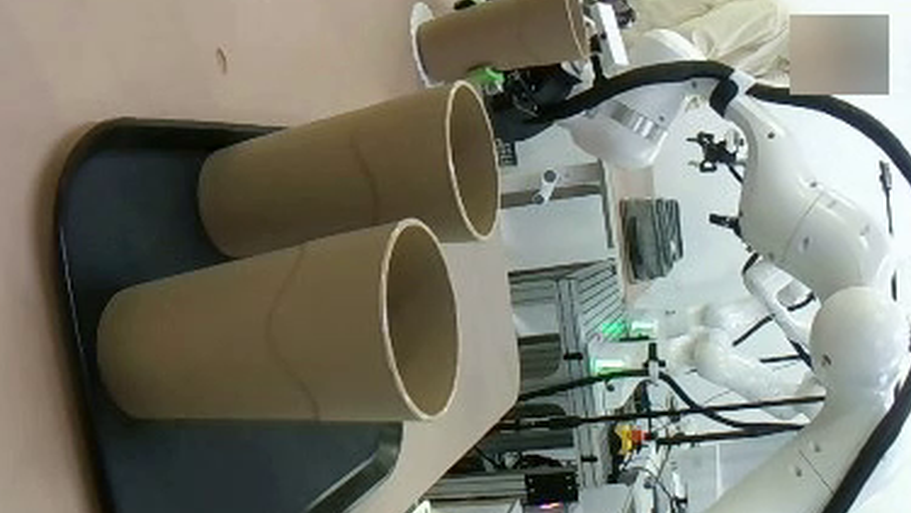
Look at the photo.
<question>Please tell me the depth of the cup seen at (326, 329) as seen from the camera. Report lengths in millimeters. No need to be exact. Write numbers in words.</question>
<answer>three hundred thirty-eight millimetres</answer>
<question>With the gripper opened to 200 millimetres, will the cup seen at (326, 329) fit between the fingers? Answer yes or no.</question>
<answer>yes</answer>
